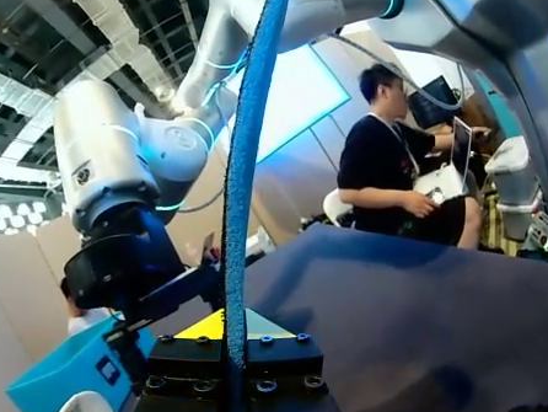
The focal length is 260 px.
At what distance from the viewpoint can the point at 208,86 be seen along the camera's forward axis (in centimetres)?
51.2

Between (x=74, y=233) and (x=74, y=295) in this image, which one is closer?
(x=74, y=295)

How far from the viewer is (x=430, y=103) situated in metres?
1.94

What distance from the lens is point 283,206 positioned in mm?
2189

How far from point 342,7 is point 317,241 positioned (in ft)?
2.09

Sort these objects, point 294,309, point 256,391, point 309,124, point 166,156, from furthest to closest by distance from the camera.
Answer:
point 309,124 → point 294,309 → point 166,156 → point 256,391

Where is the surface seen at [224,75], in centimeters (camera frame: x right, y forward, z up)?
(-9.5, 48.4, 27.1)

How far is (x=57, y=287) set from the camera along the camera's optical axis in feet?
5.46

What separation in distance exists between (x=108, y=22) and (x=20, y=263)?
381.3 centimetres

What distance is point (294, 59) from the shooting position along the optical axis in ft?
5.18

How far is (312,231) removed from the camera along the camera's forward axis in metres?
0.93

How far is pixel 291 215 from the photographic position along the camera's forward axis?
7.166 feet

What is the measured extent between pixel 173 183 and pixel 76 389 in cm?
40.8

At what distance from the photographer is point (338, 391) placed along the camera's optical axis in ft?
0.71

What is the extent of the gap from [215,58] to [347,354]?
0.52 meters

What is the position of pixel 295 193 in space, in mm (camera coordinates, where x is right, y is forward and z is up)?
(175, 2106, 99)

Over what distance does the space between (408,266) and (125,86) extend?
614.5 centimetres

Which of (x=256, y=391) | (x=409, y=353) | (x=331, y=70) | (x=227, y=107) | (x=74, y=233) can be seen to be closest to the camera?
(x=256, y=391)

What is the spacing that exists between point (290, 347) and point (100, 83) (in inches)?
13.35

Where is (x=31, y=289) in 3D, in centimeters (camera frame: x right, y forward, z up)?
(-195.9, 134.6, -69.6)

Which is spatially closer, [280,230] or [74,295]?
[74,295]

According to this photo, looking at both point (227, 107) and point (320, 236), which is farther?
point (320, 236)

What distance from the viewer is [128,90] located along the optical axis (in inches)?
187.83
